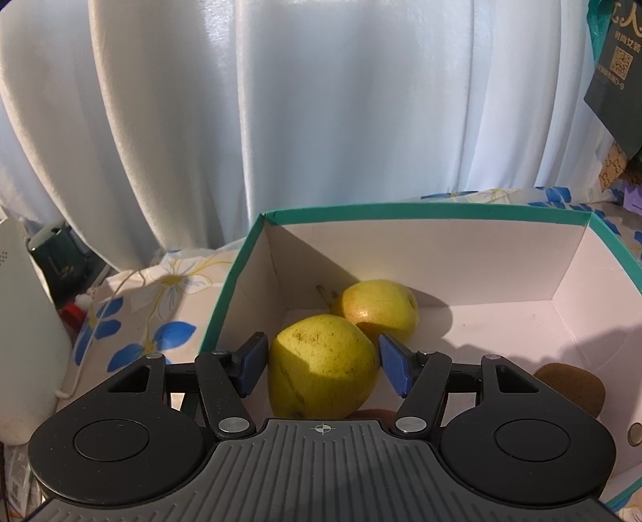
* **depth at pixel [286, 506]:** 4 cm
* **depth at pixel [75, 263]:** 33 cm
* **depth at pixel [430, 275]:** 24 cm
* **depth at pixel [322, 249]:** 23 cm
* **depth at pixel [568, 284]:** 22 cm
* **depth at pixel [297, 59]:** 26 cm
